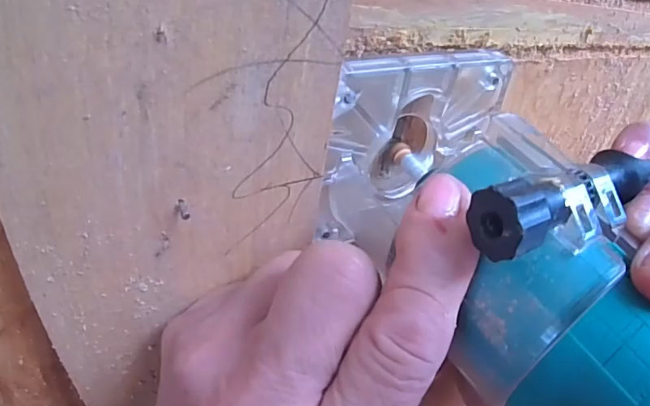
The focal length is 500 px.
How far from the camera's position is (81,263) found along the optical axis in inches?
5.47

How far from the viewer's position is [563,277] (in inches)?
4.70

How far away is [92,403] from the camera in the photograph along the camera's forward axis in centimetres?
18.4

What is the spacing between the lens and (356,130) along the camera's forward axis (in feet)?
0.57

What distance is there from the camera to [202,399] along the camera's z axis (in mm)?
126

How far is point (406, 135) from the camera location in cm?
20.6

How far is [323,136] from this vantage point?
15.7cm

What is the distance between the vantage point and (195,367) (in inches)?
5.26

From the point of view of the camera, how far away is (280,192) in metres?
0.17

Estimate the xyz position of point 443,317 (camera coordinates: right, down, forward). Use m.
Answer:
(0.030, 0.029, 0.122)

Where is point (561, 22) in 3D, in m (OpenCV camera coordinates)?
(0.113, -0.086, 0.208)
